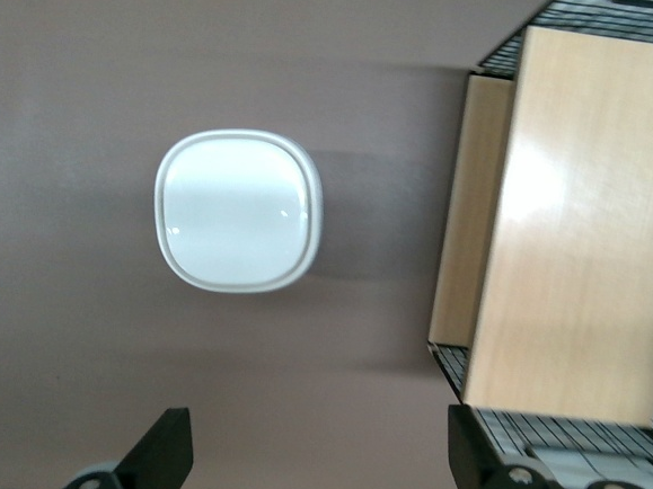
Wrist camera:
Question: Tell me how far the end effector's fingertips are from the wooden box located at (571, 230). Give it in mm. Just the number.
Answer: 252

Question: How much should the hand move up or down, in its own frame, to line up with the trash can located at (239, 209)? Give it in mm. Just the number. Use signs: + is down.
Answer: -63

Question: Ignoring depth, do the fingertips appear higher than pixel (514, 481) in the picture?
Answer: yes

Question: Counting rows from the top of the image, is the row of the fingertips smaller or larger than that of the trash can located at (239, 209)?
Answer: larger

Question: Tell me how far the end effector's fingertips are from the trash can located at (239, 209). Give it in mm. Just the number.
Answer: 222

